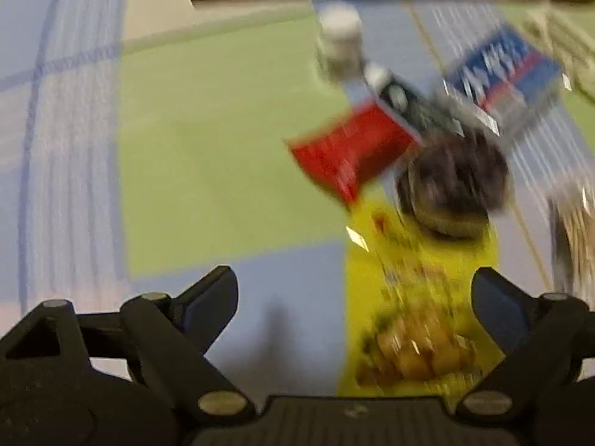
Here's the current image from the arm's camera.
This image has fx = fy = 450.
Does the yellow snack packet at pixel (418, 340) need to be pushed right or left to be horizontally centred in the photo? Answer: left
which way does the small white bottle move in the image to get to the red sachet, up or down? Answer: down
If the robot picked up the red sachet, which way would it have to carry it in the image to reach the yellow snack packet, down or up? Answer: down
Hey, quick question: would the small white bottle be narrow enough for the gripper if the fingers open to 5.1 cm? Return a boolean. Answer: true
